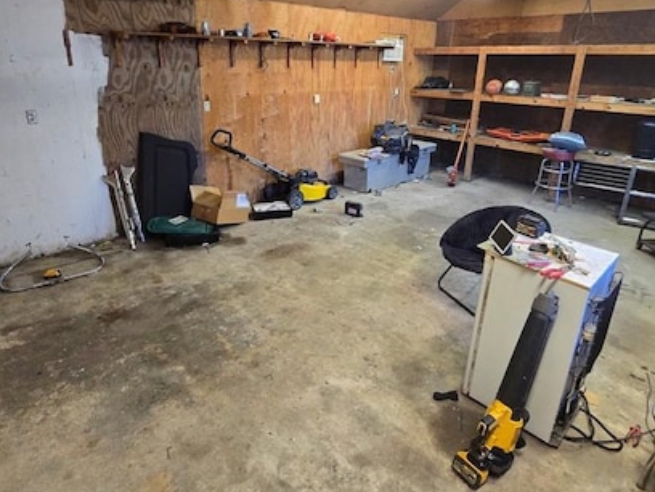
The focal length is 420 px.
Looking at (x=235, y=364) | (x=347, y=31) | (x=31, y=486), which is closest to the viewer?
(x=31, y=486)

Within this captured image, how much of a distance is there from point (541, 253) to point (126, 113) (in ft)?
12.0

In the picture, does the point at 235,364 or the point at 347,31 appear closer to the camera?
the point at 235,364

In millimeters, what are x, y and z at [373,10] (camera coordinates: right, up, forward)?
(648, 3374, 5664)

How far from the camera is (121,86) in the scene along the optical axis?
3712 mm

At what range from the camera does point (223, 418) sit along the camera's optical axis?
2203 mm

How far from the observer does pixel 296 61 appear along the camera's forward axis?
509 centimetres

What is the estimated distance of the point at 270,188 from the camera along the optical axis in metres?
5.24

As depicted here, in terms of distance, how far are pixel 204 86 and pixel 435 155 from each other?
176 inches

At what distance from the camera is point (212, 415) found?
7.28ft

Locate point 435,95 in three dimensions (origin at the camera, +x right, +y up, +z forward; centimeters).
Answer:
(174, 246, 660)

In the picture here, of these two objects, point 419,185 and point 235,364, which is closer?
point 235,364

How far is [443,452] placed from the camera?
2.09 m

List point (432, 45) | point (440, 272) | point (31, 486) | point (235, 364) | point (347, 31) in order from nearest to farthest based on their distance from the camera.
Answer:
point (31, 486) < point (235, 364) < point (440, 272) < point (347, 31) < point (432, 45)

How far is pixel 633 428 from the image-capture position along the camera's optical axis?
221cm

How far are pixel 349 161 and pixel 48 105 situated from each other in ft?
11.9

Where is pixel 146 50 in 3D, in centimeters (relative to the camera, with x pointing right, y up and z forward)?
(-172, 187, 377)

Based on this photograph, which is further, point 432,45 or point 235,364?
point 432,45

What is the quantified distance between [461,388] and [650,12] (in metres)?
5.36

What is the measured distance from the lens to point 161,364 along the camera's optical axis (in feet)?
8.33

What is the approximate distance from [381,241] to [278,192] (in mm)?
1673

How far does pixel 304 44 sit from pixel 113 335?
3947 mm

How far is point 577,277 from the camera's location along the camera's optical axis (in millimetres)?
1845
